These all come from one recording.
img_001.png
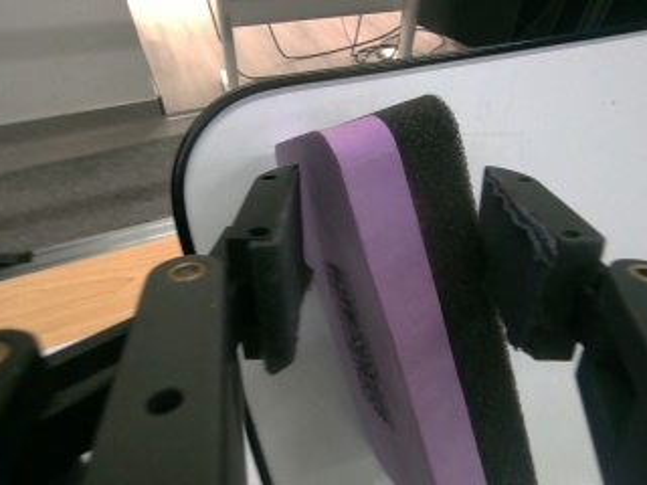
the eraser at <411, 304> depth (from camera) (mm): 99
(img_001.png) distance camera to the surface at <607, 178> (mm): 167
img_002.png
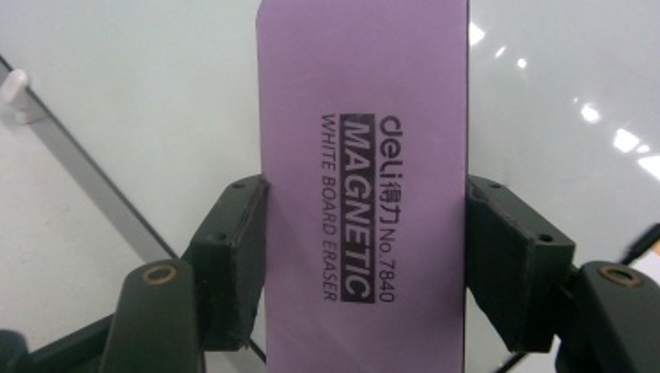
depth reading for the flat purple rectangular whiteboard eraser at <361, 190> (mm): 84
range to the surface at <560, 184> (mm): 142
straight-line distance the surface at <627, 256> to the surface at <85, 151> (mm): 254
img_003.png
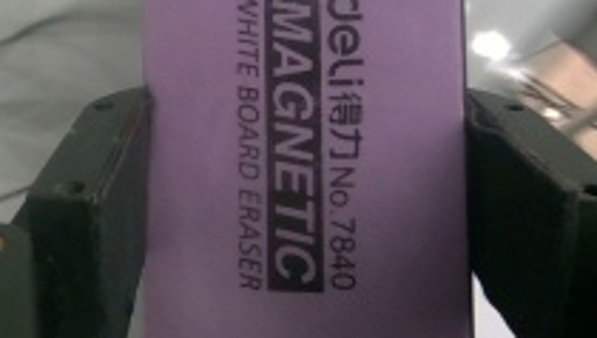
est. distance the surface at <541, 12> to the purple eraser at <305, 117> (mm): 66
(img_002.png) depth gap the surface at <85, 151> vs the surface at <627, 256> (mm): 75
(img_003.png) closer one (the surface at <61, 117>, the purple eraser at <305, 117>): purple eraser at <305, 117>
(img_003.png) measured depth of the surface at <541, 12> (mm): 126
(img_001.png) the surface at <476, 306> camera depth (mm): 102
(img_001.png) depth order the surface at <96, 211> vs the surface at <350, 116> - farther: surface at <96, 211>
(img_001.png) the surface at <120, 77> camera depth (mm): 1386
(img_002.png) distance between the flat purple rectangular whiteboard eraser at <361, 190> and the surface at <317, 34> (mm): 35
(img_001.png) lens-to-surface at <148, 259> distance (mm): 420
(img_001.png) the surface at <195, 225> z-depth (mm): 121
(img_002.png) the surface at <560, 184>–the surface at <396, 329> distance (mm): 95
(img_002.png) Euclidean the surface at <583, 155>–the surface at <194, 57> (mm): 173
